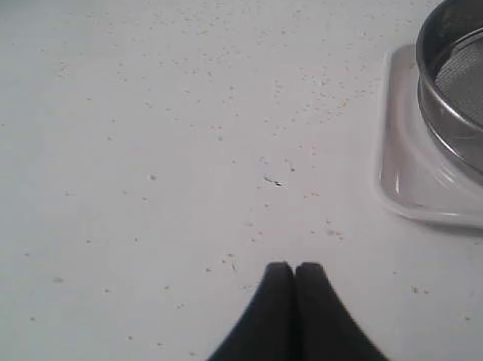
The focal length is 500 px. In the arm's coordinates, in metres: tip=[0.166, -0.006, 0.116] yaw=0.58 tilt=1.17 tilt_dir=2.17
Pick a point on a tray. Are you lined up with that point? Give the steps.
Tray: at (409, 174)
Spot straight below the gripper: below the image
Error right in the image: about 0.073 m
Error up in the image: about 0.166 m
Image right, in the arm's axes = (cos(yaw), sin(yaw)) = (cos(0.58), sin(0.58)) = (0.836, 0.548)
Image up, in the arm's axes = (-sin(yaw), cos(yaw)) = (-0.548, 0.836)
Move = error right * image right + error up * image up = 0.073 * (0.836, 0.548) + 0.166 * (-0.548, 0.836) = (-0.030, 0.179) m
Goal = tip + move = (0.166, -0.006) + (-0.030, 0.179) = (0.136, 0.173) m
Length of the move = sqrt((-0.030)^2 + 0.179^2) = 0.181 m
Lined up (within 0.02 m)? 0.181 >= 0.02, so no
